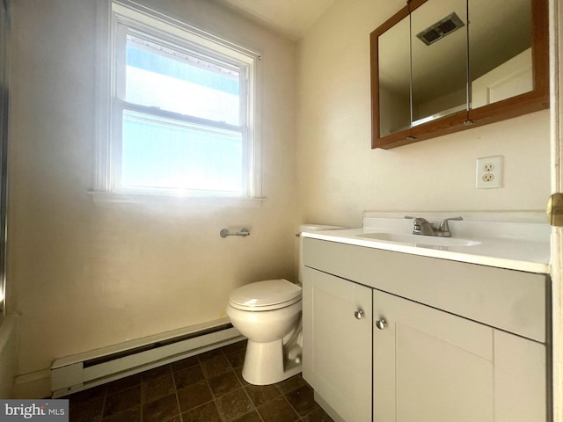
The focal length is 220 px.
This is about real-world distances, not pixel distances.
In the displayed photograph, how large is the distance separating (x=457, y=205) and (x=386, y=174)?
369 millimetres

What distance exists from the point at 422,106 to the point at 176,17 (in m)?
1.58

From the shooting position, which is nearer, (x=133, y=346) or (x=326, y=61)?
(x=133, y=346)

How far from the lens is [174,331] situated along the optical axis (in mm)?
1371

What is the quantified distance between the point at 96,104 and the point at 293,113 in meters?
1.35

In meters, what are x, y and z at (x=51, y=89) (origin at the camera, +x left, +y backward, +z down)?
(1.18, -1.11, -0.62)

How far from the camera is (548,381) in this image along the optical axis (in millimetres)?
427

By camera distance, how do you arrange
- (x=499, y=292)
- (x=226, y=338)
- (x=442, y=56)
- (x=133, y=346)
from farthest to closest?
1. (x=226, y=338)
2. (x=133, y=346)
3. (x=442, y=56)
4. (x=499, y=292)

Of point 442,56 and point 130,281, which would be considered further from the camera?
point 130,281

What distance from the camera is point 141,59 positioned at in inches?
54.4

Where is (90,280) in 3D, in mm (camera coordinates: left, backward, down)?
(1045, -1182, 382)

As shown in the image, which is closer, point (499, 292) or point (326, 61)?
point (499, 292)

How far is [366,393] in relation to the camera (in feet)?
2.52

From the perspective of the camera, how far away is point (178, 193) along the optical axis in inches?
54.9

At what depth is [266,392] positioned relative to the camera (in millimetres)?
1108

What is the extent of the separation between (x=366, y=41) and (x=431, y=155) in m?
0.82

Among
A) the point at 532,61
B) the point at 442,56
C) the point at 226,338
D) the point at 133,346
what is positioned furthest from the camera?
the point at 226,338

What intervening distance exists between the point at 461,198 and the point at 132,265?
173cm

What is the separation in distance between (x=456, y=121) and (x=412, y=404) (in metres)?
1.01

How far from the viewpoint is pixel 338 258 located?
889 mm

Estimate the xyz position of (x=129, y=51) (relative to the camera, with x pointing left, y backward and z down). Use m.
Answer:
(0.95, -1.35, -1.00)

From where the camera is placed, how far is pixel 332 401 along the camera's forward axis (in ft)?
2.94

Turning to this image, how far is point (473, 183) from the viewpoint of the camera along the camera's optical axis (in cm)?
89
